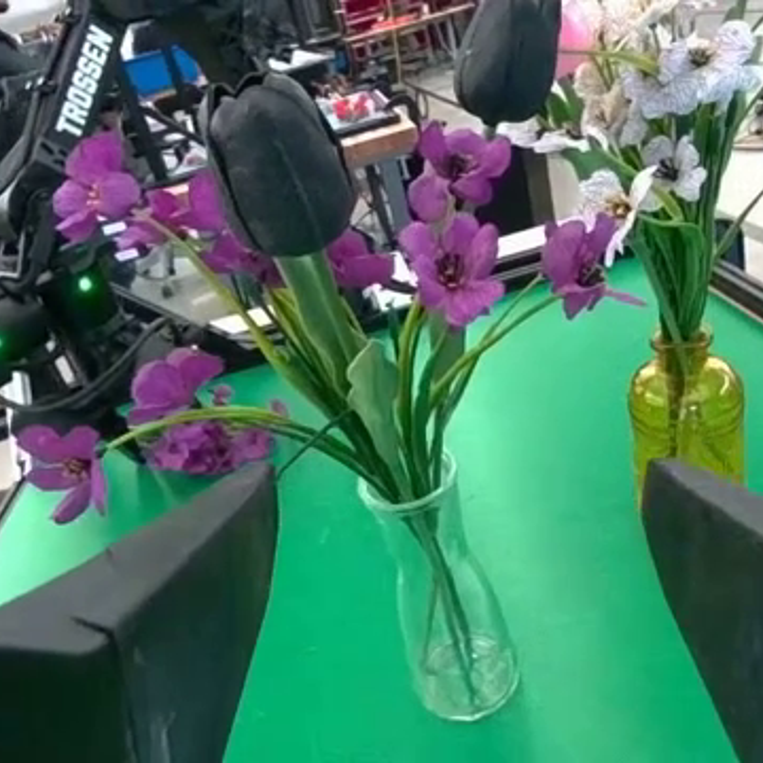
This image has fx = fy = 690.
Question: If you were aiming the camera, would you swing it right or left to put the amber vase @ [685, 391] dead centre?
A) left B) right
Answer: B)

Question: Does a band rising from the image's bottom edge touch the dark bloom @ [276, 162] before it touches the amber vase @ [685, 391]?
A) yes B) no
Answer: B)

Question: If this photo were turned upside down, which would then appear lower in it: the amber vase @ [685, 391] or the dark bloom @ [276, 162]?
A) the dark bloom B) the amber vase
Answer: A)

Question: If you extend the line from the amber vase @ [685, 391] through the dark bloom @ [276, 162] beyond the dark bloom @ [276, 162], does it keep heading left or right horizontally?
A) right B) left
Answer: B)

